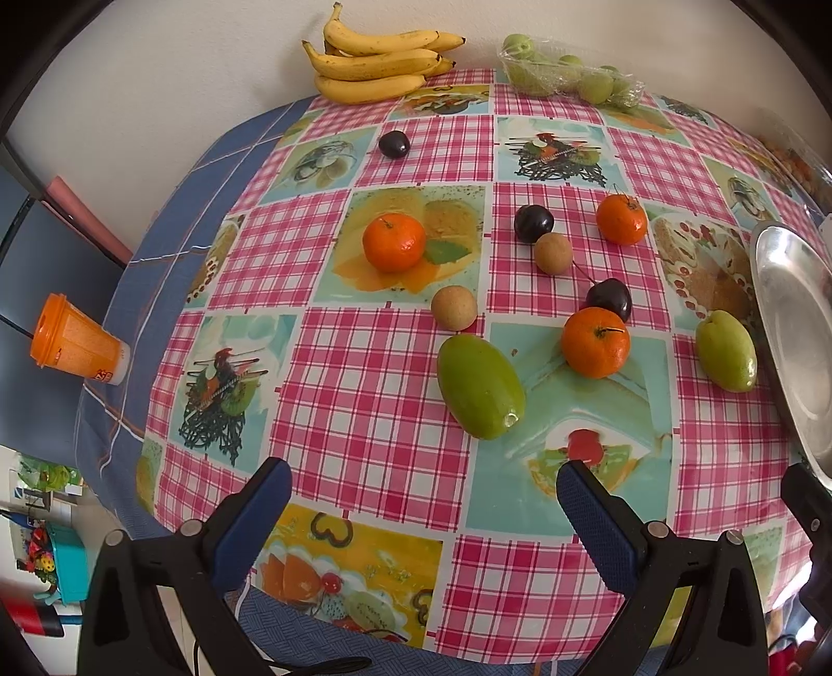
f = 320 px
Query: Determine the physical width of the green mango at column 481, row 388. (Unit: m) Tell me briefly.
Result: The physical width of the green mango at column 481, row 388 comes out to 0.035 m.
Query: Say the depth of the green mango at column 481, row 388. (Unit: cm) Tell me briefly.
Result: Measured from the camera, the green mango at column 481, row 388 is 13.8 cm away.
